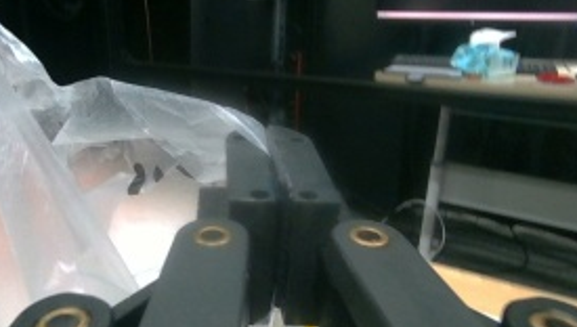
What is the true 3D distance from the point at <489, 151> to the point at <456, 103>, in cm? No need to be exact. Roughly 63 cm.
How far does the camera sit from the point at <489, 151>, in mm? Roughly 1598 mm.
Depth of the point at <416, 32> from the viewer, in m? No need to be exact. Roughly 1.82 m.
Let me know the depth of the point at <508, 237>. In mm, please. Roughly 1776 mm.
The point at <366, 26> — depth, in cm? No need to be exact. Roughly 193 cm.
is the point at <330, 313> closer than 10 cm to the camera Yes.
